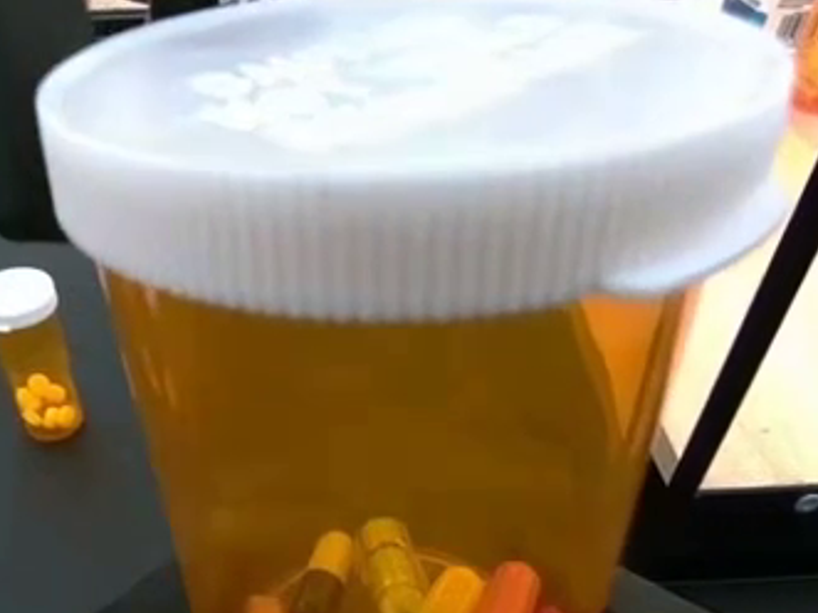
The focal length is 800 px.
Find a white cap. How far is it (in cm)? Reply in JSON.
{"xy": [428, 154], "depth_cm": 4.1}
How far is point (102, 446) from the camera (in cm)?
29.8
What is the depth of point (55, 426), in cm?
29.5
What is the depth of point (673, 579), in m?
0.256
